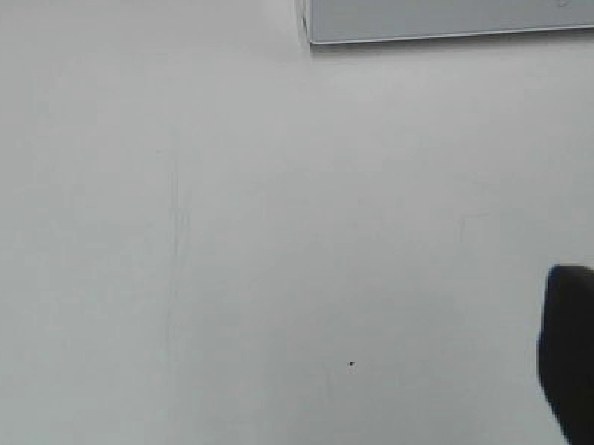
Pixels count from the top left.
In camera coordinates, the spot at pixel (83,119) has a depth of 492 millimetres.
The scene depth at the spot at pixel (229,246) is 430 millimetres.
Along the camera's viewing axis, the spot at pixel (98,236) is 434 millimetres out.
Relative to the spot at pixel (410,429), the spot at pixel (282,156) is further back by 103 millimetres.
The distance from the camera to the spot at pixel (490,441) is 365 millimetres.
Judging by eye, the spot at pixel (547,239) is 432 millimetres from the camera.
